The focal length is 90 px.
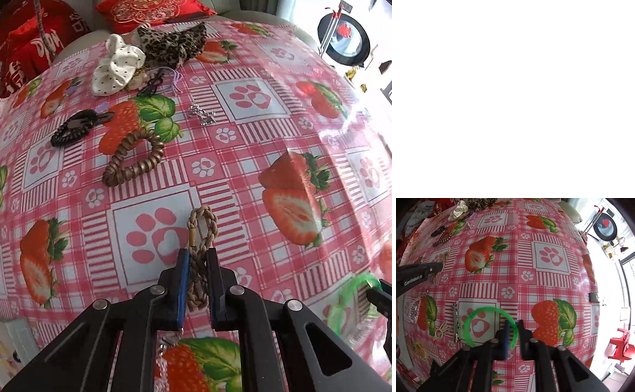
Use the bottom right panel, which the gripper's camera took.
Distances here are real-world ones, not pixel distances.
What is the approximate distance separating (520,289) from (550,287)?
0.162ft

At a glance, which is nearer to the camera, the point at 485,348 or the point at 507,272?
the point at 485,348

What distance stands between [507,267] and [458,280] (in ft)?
0.29

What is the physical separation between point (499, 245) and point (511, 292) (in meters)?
0.09

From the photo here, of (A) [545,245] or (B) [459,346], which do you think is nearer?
(B) [459,346]

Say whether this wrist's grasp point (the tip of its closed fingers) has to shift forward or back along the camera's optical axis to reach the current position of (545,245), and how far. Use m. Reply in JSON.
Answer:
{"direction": "forward", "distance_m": 0.022}

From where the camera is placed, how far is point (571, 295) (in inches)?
5.41

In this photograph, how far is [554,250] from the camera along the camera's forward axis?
15.0cm

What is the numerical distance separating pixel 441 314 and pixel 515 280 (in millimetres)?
145

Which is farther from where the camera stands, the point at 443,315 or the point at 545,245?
the point at 545,245

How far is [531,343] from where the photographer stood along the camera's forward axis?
2.96 inches

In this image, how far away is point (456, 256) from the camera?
146 millimetres

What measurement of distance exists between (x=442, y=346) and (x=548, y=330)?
0.19 metres

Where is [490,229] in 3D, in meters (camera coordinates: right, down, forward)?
(-0.051, -0.157, 0.156)

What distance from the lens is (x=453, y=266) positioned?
0.14 metres

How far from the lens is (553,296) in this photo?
0.445 ft

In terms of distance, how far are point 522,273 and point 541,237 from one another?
0.340 ft

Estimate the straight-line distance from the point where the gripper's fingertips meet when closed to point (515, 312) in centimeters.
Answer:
1.8

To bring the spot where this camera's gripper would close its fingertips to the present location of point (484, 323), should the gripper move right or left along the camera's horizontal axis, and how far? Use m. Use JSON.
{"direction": "left", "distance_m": 0.043}

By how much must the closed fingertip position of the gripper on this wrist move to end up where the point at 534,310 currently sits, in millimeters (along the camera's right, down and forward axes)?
(31, -21, 3)

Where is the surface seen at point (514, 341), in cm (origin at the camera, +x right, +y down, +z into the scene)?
(0.2, 6.1, 12.4)

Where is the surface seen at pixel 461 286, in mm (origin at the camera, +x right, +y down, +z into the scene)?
(-85, -23, 136)

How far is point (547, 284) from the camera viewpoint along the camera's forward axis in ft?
0.45

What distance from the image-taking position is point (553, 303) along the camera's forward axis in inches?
5.27

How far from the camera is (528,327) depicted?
0.13 m
